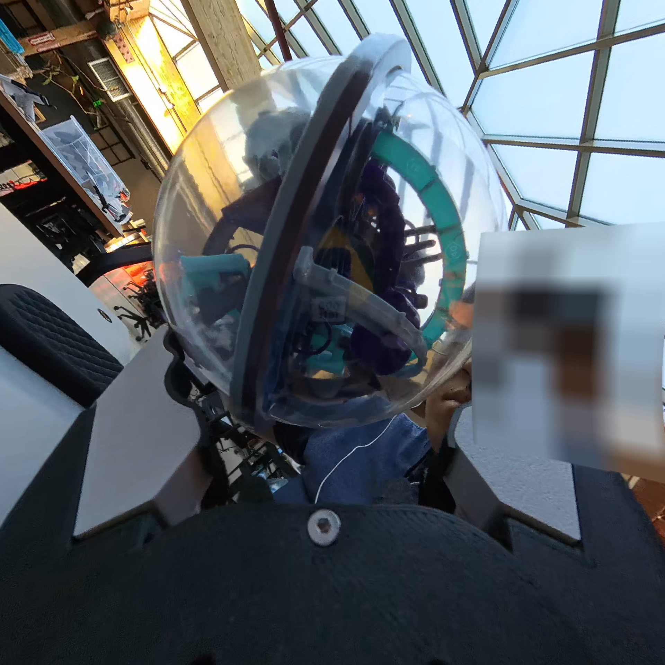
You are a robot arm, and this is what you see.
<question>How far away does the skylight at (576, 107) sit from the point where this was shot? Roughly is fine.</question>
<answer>~121 inches</answer>
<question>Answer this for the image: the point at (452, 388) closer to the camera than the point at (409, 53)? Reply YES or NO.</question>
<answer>NO</answer>
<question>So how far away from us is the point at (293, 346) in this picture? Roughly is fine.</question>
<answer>~4 inches</answer>
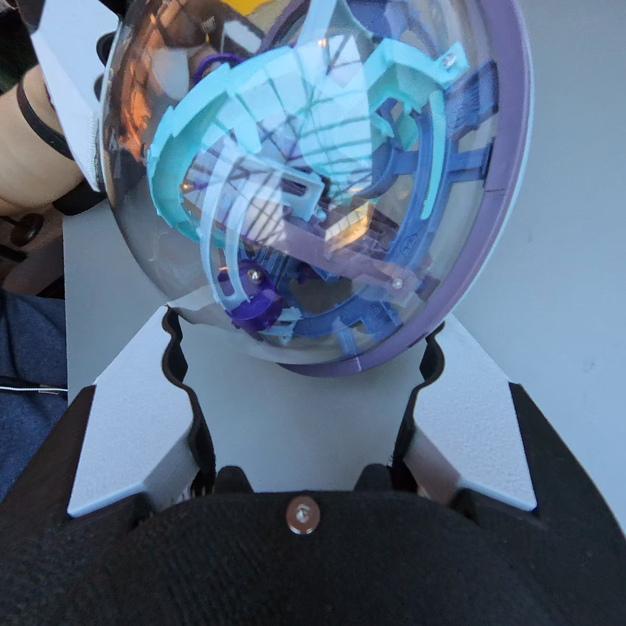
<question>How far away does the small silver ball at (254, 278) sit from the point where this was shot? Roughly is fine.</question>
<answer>~4 inches</answer>
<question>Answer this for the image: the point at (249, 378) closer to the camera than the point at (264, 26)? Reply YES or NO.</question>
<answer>NO</answer>
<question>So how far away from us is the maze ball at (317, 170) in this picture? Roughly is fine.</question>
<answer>~3 inches</answer>
